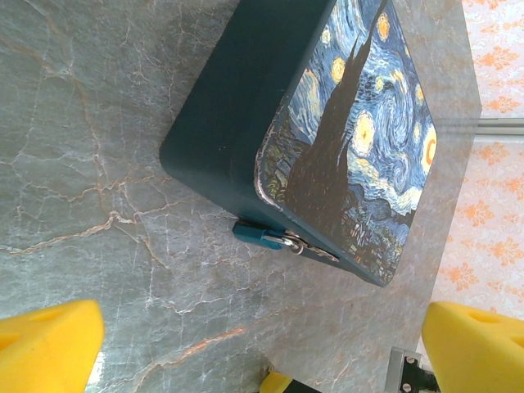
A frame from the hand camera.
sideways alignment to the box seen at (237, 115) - 11mm to the left.
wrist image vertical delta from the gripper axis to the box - 44mm up.
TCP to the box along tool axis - 66mm.
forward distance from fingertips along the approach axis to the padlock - 98mm.
